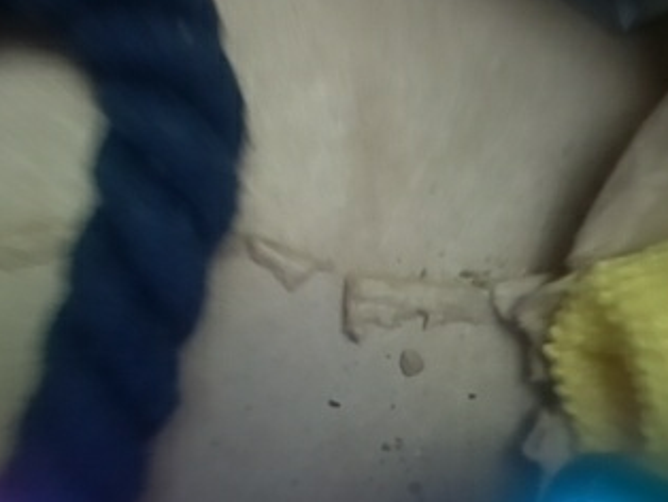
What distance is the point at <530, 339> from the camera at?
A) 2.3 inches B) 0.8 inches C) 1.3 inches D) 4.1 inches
D
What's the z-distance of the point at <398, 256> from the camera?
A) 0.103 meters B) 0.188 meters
A
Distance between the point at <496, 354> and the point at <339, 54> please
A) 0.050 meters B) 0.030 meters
A
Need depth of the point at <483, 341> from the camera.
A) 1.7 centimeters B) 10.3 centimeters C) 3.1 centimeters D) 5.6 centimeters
B
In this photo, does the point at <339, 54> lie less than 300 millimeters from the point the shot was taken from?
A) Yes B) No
A
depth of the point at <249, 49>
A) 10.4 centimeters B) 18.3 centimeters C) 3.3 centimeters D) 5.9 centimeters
A
